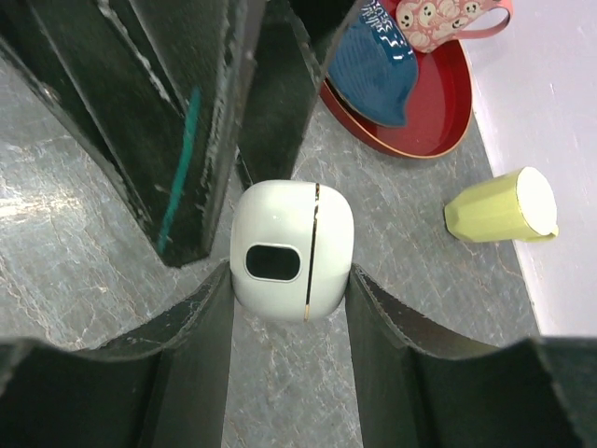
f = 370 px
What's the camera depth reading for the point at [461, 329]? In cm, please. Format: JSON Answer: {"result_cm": 48.3}
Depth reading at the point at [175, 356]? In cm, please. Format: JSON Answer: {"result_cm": 7.0}
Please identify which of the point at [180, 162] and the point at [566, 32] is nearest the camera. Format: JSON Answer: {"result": "point at [180, 162]"}
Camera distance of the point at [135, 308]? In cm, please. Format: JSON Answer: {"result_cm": 29.8}
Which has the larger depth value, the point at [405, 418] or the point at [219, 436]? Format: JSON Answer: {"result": "point at [219, 436]"}
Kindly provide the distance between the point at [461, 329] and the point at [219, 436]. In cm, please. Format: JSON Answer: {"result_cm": 44.9}
